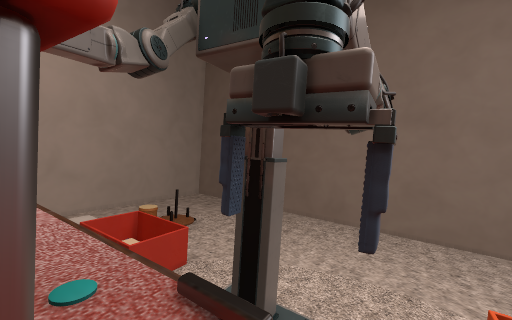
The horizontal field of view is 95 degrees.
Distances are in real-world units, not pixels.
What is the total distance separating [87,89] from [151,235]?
6.896 ft

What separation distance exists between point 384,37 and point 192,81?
3090 mm

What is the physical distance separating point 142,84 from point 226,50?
3.314 m

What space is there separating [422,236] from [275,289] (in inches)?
102.74

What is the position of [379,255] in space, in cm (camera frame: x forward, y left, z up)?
(228.0, -119.6, -92.5)

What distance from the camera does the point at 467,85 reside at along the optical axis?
99.58 inches

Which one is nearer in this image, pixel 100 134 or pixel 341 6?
pixel 341 6

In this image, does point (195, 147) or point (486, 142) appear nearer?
point (486, 142)

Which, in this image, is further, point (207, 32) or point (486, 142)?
point (486, 142)

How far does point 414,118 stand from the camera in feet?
9.123

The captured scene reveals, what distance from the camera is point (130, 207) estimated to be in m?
3.358

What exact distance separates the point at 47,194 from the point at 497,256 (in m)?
4.881

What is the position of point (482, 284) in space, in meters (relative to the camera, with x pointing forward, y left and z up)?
(1.859, -1.789, -0.983)

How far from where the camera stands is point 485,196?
2457 mm

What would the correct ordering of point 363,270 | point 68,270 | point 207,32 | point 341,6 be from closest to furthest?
point 341,6 → point 68,270 → point 207,32 → point 363,270

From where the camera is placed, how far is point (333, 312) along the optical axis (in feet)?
4.640

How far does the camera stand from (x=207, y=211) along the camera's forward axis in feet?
11.202

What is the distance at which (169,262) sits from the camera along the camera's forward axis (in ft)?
5.653

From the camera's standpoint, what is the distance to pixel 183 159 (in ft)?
14.040

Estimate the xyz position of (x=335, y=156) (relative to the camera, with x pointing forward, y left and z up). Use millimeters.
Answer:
(3264, -1102, 49)

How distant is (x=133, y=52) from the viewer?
1.658 feet

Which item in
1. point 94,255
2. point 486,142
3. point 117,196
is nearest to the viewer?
point 94,255

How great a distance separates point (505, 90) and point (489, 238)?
1521 millimetres
